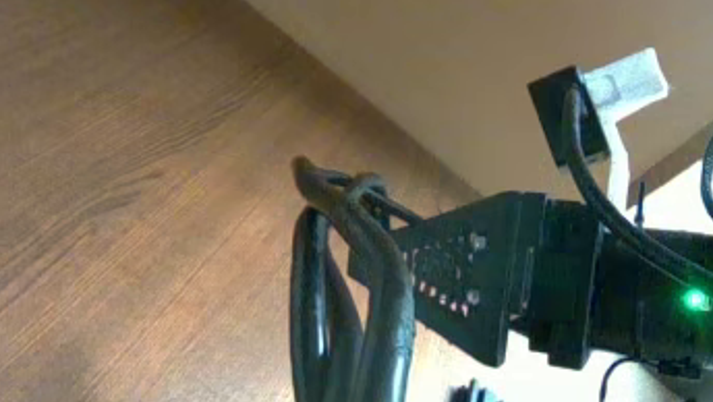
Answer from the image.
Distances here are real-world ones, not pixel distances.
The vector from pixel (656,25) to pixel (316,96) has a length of 38.0 centimetres.
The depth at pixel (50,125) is 52.3 centimetres.
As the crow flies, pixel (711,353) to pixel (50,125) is 47.3 centimetres.
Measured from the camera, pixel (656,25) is 74.4 centimetres away.
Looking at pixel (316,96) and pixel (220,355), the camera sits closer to pixel (220,355).
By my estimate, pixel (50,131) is 51.7 centimetres from the camera.
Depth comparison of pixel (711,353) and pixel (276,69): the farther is pixel (276,69).
